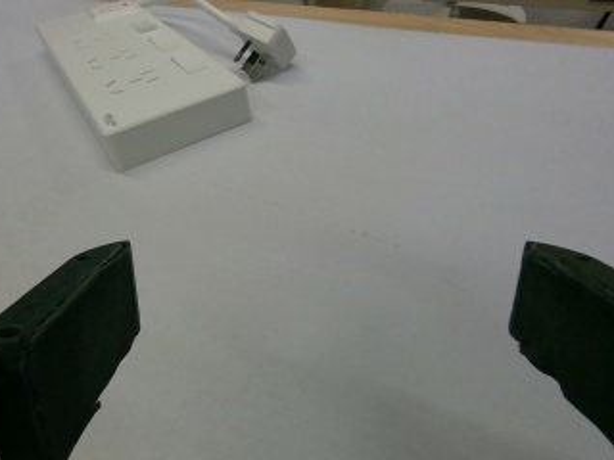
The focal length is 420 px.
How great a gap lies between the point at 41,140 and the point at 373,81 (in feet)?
0.719

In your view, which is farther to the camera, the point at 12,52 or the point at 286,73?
the point at 12,52

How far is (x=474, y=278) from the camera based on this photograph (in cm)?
16.7

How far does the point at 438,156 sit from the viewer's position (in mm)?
224

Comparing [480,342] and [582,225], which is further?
[582,225]

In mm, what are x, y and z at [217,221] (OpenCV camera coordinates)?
(-42, -4, 195)

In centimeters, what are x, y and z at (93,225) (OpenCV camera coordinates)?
(-10.4, -0.2, 19.6)

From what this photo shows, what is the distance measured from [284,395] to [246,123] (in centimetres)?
17.2

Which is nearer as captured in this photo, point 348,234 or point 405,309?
point 405,309

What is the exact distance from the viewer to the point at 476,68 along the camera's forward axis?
0.964 feet

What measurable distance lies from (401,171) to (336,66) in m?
0.130

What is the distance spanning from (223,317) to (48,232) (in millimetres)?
104

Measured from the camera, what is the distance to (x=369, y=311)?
0.516ft

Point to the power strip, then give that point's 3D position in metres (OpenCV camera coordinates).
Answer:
(142,81), at (-0.100, -0.090, 0.247)

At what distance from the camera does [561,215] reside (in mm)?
189

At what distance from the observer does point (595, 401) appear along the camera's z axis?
74mm

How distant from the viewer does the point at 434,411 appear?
5.17 inches

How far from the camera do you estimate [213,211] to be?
0.655 ft
